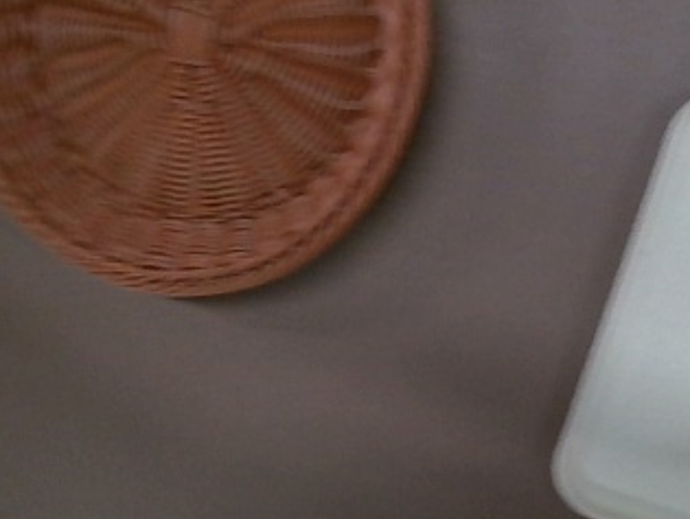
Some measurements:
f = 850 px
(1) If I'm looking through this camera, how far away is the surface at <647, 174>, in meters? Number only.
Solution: 0.474
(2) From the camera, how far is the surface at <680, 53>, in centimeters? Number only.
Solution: 46.2
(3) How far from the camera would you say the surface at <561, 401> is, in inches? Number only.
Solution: 19.8
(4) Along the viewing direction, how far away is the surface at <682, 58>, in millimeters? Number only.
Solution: 461
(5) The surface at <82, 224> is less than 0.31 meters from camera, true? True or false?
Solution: False
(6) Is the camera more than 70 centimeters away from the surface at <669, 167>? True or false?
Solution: False
